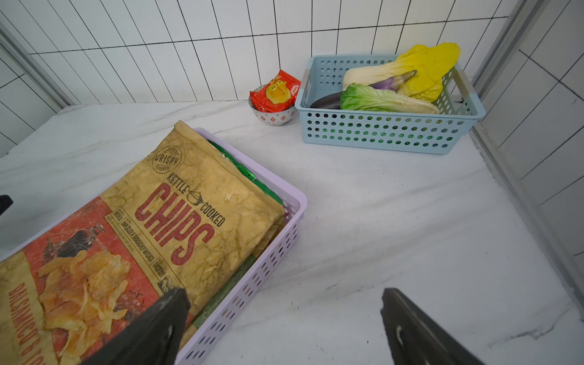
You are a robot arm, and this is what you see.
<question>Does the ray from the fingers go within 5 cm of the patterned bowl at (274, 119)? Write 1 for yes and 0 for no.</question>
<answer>1</answer>
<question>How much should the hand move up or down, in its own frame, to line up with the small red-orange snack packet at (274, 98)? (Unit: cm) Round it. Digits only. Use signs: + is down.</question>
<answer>-4</answer>
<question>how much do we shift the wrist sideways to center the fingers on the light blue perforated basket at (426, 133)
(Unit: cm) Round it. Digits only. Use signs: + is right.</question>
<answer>+24</answer>
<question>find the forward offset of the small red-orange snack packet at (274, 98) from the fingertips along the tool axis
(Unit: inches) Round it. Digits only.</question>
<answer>16</answer>
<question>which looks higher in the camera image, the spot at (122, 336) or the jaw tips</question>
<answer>the jaw tips</answer>
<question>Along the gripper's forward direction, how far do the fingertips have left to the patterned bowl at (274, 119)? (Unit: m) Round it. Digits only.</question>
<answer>0.38</answer>
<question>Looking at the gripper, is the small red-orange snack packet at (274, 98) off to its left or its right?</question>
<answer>left</answer>
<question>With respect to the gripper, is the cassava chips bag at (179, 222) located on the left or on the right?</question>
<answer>left</answer>
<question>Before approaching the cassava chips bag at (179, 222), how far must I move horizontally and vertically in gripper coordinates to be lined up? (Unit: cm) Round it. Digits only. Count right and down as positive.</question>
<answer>(-13, +7)</answer>
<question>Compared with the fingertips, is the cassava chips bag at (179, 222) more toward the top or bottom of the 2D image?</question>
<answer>top</answer>
